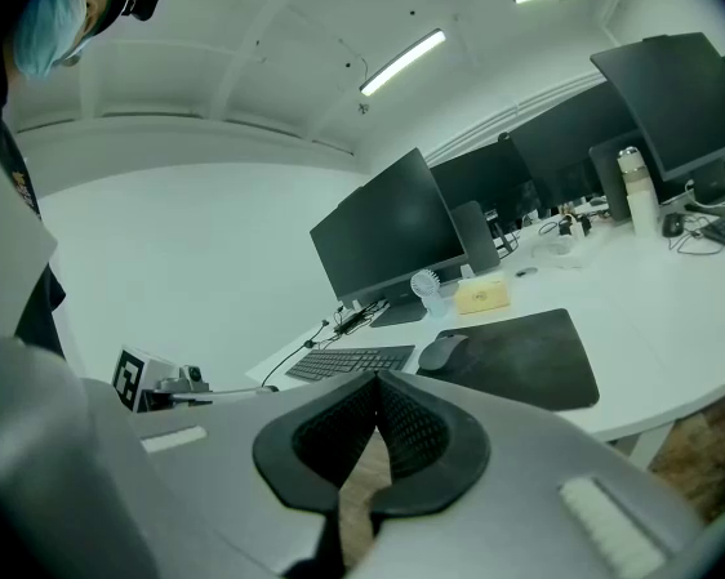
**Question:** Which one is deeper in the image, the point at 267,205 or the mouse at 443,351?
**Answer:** The point at 267,205.

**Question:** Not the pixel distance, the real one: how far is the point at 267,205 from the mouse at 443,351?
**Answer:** 227 cm.

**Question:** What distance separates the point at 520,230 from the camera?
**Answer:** 90 cm.

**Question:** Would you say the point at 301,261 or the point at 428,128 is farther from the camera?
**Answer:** The point at 428,128.

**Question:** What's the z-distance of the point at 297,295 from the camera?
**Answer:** 195 cm.

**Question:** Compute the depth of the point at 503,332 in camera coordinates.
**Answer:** 29 cm.

